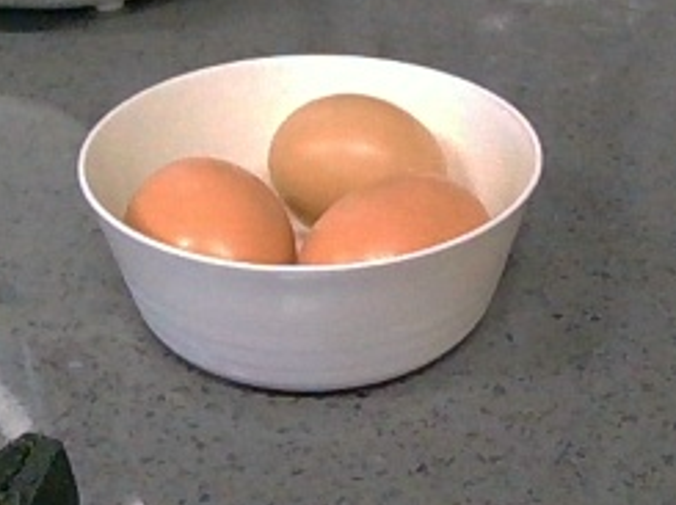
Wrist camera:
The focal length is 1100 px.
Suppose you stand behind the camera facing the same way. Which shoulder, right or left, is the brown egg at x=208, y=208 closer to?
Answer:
left
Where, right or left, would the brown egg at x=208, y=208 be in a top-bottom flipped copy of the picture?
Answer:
left
